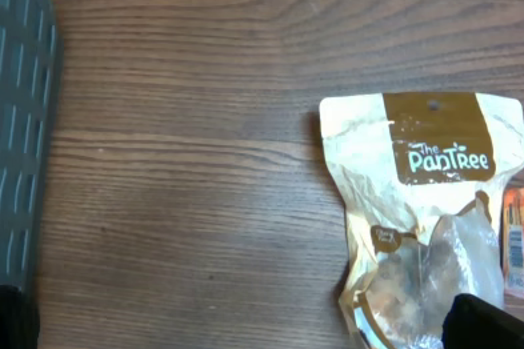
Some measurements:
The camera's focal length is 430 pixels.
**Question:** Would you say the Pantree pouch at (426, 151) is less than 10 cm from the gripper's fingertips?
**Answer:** no

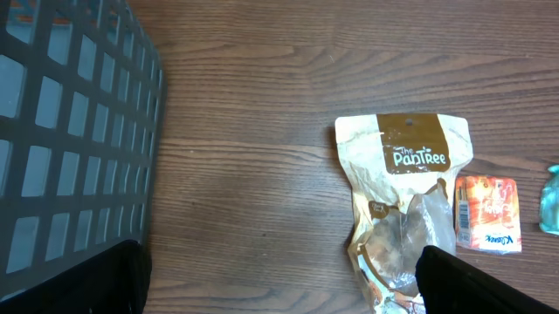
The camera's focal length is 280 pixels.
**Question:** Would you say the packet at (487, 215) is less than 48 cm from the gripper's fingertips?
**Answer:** yes

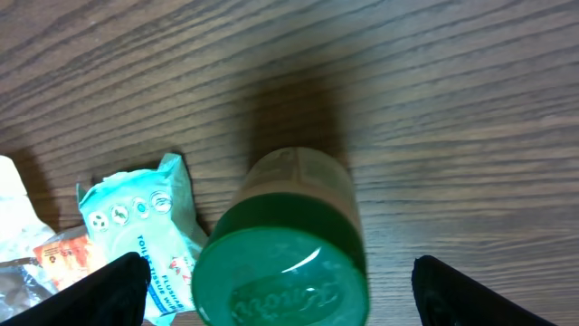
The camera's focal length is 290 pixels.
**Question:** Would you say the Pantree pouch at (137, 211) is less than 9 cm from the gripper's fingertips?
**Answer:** no

